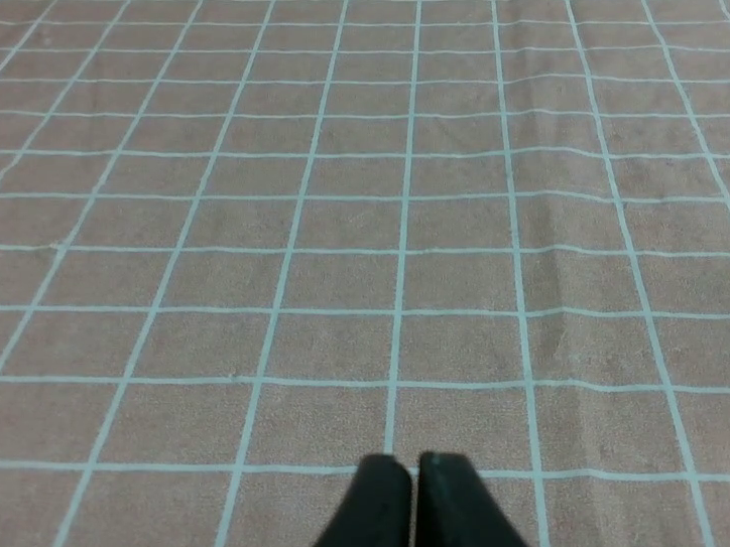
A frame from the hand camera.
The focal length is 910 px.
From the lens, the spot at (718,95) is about 48.5 cm away.
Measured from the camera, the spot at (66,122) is 49.1 cm away.
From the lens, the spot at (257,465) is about 30.0 cm away.
